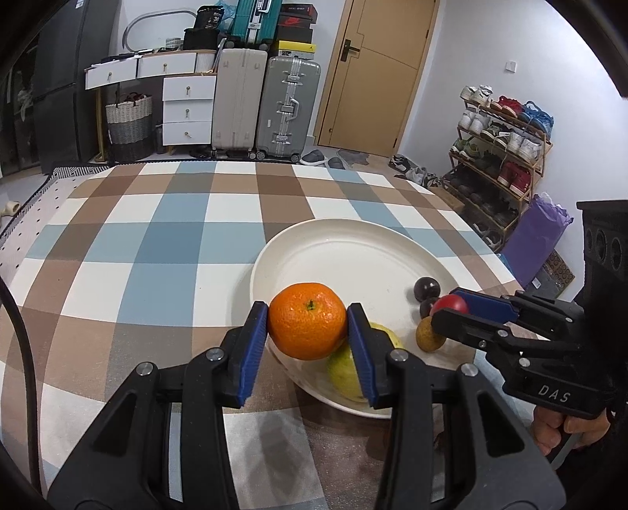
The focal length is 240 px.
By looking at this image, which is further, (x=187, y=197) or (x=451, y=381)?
(x=187, y=197)

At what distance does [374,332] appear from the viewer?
0.301 feet

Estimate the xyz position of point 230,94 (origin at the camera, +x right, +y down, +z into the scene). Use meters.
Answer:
(-0.550, -1.075, 1.403)

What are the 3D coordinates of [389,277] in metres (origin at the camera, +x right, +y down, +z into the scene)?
(0.095, 0.036, 0.271)

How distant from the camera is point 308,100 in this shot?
1.653 m

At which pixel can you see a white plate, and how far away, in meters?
(353, 251), 0.290 meters

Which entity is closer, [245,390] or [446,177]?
[245,390]

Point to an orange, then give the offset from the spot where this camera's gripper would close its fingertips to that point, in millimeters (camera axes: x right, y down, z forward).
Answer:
[307,326], offset (0, 3, -22)

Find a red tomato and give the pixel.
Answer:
(451,304)

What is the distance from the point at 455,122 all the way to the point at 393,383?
2.771 meters

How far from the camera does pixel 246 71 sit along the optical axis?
132.4cm

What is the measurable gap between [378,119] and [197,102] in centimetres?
207.9

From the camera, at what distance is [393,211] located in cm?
42.6

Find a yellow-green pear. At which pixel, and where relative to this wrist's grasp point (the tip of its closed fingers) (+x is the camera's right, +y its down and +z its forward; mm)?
[343,372], offset (22, 43, 2)

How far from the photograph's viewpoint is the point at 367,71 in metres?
2.092

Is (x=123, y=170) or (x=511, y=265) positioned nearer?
(x=123, y=170)

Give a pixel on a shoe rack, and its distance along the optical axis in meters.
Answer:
[502,156], 1.320 meters

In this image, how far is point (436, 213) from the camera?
0.475m

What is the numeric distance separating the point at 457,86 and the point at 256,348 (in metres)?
2.940

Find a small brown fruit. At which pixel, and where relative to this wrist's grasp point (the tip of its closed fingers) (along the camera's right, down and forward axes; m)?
[427, 338], offset (0.110, 0.050, 0.060)

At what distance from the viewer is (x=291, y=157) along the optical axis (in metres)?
1.938

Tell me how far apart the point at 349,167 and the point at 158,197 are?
212.0 centimetres

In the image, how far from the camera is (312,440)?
0.427 feet
